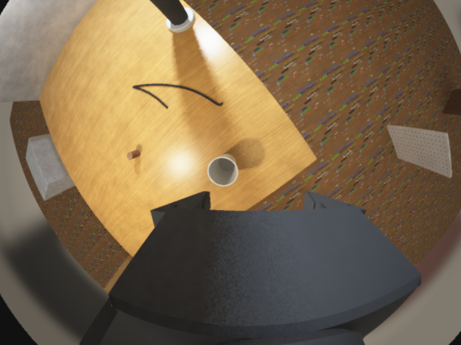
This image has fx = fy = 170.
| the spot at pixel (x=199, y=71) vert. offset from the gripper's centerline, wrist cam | up by 7.4 inches |
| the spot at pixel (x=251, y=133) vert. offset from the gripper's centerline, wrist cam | up by 0.4 inches |
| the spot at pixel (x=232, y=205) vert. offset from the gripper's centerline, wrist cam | down by 8.3 inches |
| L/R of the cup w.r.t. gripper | left |
